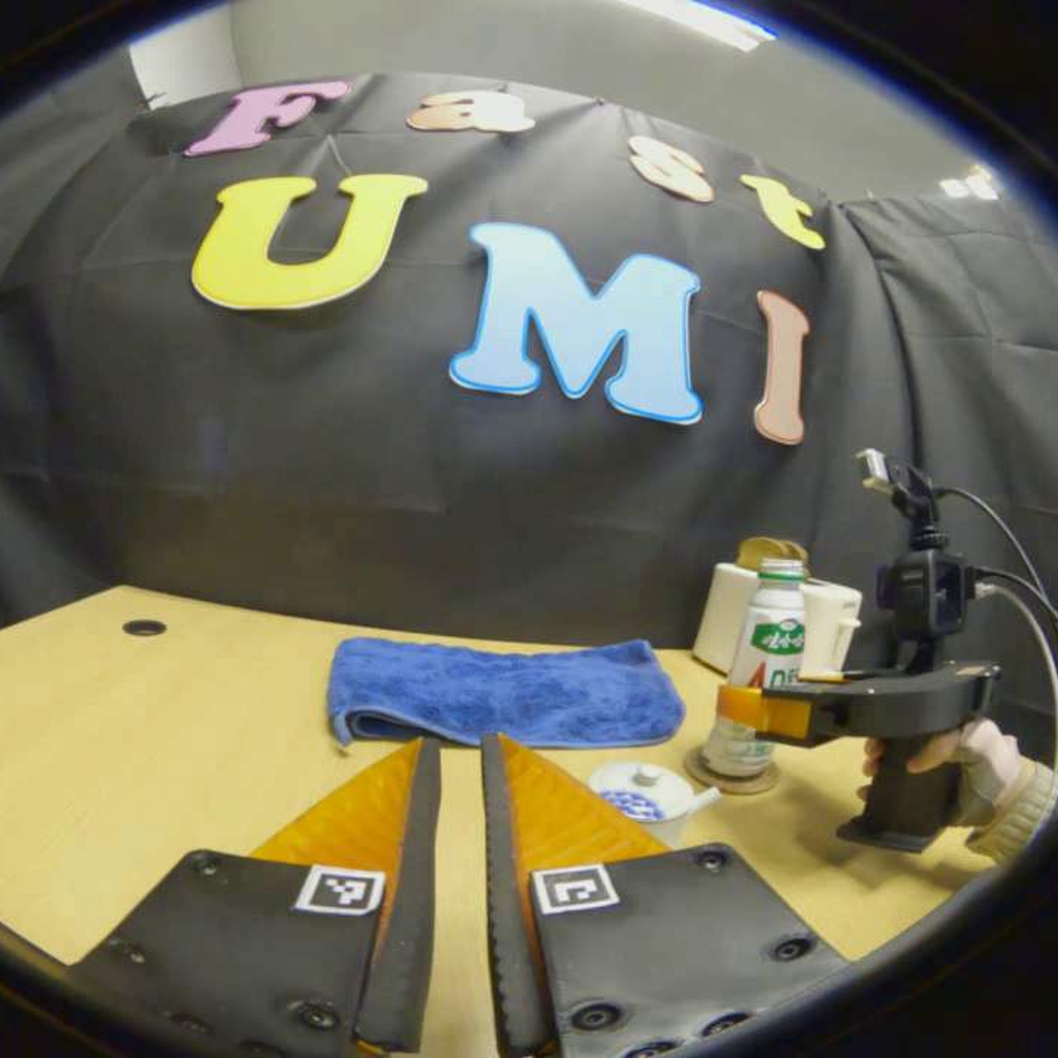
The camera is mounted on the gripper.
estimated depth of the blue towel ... 470 mm
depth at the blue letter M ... 670 mm
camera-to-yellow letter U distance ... 580 mm
